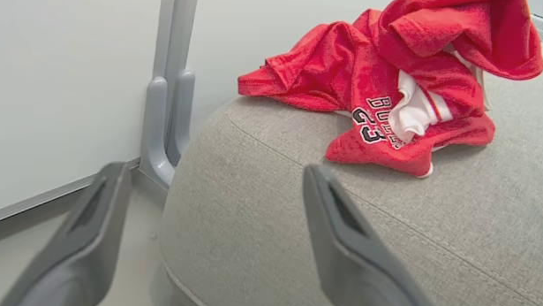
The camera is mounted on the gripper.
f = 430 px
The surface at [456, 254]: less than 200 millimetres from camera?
No.
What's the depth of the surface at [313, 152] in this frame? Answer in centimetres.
Approx. 42.2 centimetres.
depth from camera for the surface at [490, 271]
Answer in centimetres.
Approx. 35.3 centimetres.
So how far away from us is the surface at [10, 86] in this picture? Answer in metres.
Approx. 0.500 metres.
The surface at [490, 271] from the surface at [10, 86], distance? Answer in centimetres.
Approx. 54.6 centimetres.
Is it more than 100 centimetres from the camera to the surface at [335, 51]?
No.
